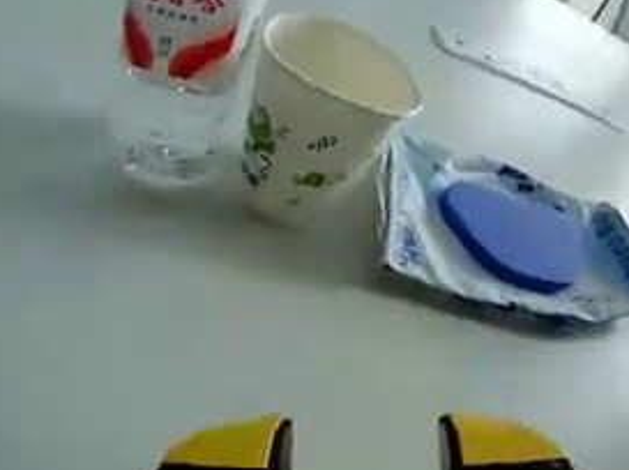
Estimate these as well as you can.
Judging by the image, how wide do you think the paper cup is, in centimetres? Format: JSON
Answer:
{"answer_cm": 5.6}
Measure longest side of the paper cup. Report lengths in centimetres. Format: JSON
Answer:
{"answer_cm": 8.7}
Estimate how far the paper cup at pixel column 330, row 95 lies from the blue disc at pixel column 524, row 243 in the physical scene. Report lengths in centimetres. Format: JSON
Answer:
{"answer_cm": 16.1}
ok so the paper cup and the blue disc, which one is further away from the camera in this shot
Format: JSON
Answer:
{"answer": "blue disc"}
